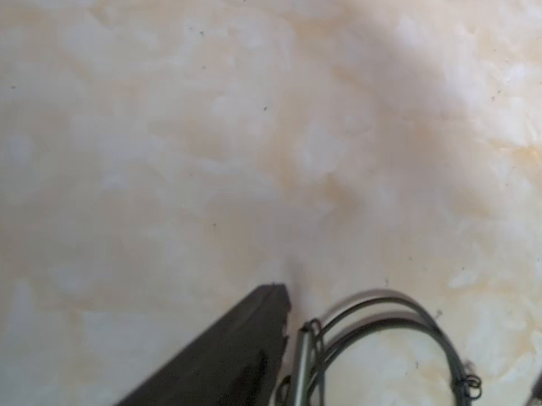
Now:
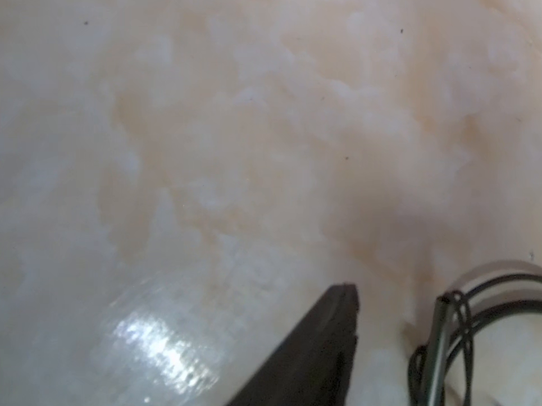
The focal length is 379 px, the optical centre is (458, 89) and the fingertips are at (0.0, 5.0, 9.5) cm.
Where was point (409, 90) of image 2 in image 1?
[273, 158]
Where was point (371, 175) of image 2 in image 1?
[238, 236]
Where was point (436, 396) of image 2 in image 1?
out of view
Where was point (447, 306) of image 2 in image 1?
[306, 334]
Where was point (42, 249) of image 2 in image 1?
out of view
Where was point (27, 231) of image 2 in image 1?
out of view
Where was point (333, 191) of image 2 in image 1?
[202, 255]
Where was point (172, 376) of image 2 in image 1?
out of view
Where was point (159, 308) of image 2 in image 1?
[16, 395]
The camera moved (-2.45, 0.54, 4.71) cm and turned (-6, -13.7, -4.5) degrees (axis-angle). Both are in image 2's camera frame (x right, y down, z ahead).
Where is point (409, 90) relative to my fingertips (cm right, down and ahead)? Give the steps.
Match in image 1: (273, 158)
Lens distortion: small
Without the rotation = (273, 158) rotated by (6, 13.7, 4.5) degrees = (374, 104)
Parallax in x = 374 - 409 = -35 px
Pixels from centre = 374 - 458 = -84 px
Depth = (focal length × move right - pixels from centre × move ahead) / parallax = (379 × (-2.45) - (-84) × 4.71) / (-35) = (-928.55 - (-395.64)) / (-35) = -532.91 / (-35) = 15.2 cm
Right of the camera = (x - centre x) × depth / focal length = (409 - 458) × 15.2 / 379 = -2.0 cm
Down from the camera = (y - centre y) × depth / focal length = (90 - 89) × 15.2 / 379 = 0.0 cm
From the fingertips = (right, down, depth) - fingertips = (-2.0, 0.0, 15.2) - (0.0, 5.0, 9.5) = (-2.0, -5.0, 5.7) cm
Between the fingers? no
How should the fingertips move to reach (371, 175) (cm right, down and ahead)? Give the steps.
Match in image 1: (238, 236)
Lens distortion: small
Without the rotation = (238, 236) rotated by (6, 13.7, 4.5) degrees = (343, 168)
Parallax in x = 343 - 371 = -28 px
Pixels from centre = 343 - 458 = -115 px
Depth = (focal length × move right - pixels from centre × move ahead) / parallax = (379 × (-2.45) - (-115) × 4.71) / (-28) = (-928.55 - (-541.65)) / (-28) = -386.9 / (-28) = 13.8 cm
Right of the camera ≈ -3.2 cm
Down from the camera ≈ 2.9 cm
From the fingertips = (right, down, depth) - fingertips = (-3.2, 2.9, 13.8) - (0.0, 5.0, 9.5) = (-3.2, -2.1, 4.3) cm
Between the fingers? no
